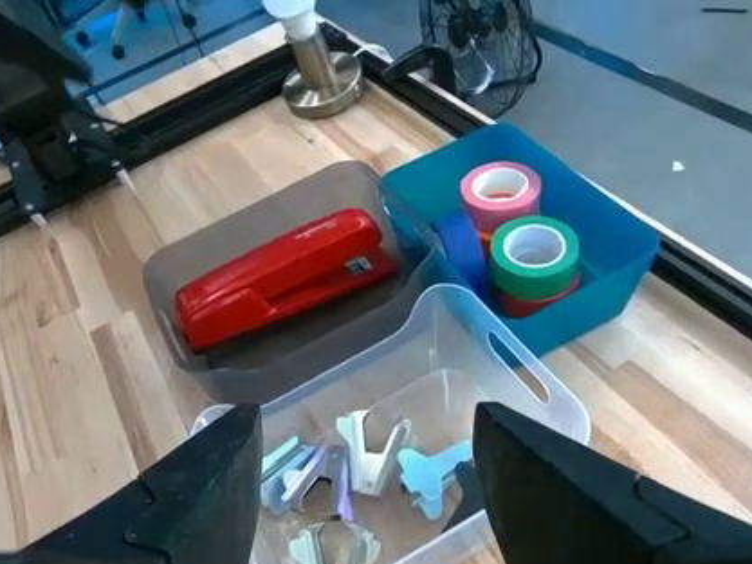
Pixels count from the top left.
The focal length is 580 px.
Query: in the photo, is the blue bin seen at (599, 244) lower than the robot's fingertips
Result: no
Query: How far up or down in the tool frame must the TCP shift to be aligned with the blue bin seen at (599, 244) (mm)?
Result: 38 millimeters down
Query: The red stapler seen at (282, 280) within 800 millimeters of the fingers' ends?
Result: yes
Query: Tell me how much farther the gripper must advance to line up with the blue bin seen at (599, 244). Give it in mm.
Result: 319 millimeters
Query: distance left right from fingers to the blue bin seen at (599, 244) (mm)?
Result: 191 millimeters right
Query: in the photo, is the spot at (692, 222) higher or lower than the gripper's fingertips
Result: higher
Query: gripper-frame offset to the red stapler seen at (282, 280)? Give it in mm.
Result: 41 millimeters left, 69 millimeters down, 333 millimeters forward
